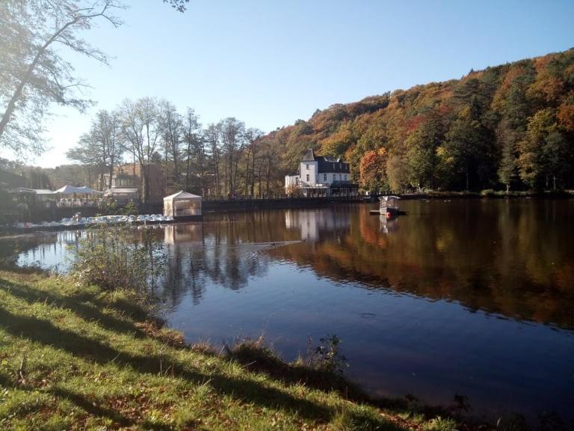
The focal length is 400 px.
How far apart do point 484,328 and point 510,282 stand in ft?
17.3

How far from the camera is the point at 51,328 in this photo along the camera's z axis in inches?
260

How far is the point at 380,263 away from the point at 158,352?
1360cm

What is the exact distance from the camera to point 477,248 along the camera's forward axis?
70.5 ft

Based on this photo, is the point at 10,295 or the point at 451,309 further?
the point at 451,309

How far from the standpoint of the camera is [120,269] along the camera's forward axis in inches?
456

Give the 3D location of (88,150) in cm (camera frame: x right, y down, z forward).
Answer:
(-2407, -784, 4884)

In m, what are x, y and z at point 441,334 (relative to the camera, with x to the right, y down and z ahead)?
(3.72, 2.85, 9.70)

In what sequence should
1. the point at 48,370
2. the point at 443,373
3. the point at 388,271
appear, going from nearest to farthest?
1. the point at 48,370
2. the point at 443,373
3. the point at 388,271

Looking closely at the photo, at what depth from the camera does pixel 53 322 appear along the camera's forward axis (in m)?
6.92

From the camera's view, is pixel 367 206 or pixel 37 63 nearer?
pixel 37 63

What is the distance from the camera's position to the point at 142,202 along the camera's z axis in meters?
47.9

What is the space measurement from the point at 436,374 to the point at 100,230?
9619mm

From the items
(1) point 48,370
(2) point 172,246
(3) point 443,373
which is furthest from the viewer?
(2) point 172,246

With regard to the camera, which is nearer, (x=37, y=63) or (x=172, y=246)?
(x=37, y=63)

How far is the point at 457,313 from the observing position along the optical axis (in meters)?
11.2

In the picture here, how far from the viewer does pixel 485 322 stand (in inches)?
414

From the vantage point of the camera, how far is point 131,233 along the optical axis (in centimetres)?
1309

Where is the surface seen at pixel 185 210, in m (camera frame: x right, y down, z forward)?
(-10.22, -0.49, 40.62)

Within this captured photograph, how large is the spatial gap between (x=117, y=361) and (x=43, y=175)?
224 feet

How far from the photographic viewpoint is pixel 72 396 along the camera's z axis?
14.1ft

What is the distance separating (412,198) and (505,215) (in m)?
37.9

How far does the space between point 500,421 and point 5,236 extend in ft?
102
